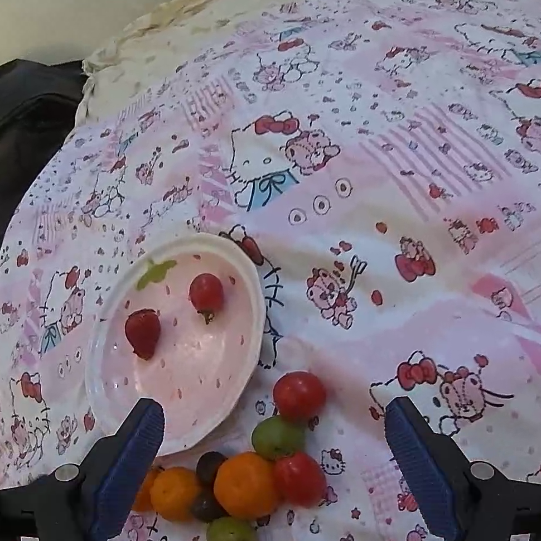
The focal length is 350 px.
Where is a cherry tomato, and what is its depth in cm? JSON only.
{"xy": [298, 395], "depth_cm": 20.3}
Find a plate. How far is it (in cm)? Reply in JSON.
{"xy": [199, 370], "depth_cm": 27.9}
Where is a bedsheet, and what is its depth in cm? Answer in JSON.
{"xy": [475, 196], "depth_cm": 19.2}
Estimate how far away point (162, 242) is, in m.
0.323
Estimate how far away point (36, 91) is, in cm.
77.4
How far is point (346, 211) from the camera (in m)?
0.247
